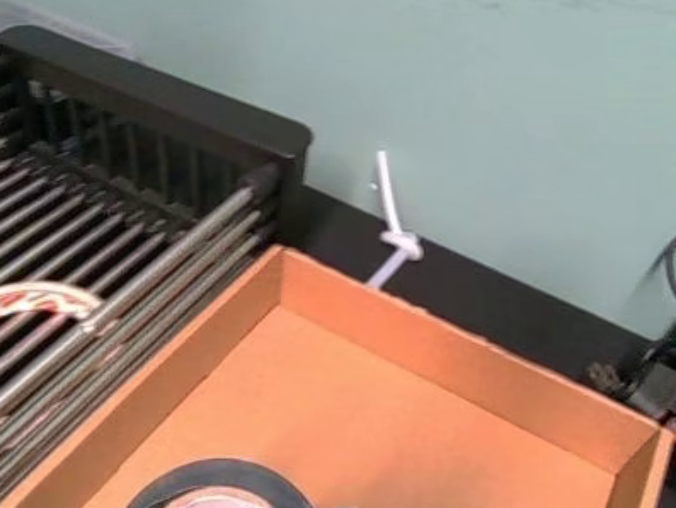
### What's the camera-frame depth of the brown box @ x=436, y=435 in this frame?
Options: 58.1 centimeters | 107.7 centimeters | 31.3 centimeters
31.3 centimeters

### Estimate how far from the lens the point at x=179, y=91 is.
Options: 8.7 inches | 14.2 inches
14.2 inches

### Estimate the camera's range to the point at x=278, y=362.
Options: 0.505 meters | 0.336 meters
0.336 meters

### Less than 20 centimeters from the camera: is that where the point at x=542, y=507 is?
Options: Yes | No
No

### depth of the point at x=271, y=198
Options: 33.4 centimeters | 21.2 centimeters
33.4 centimeters

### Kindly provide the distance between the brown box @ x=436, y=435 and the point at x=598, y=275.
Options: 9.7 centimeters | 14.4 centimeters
14.4 centimeters

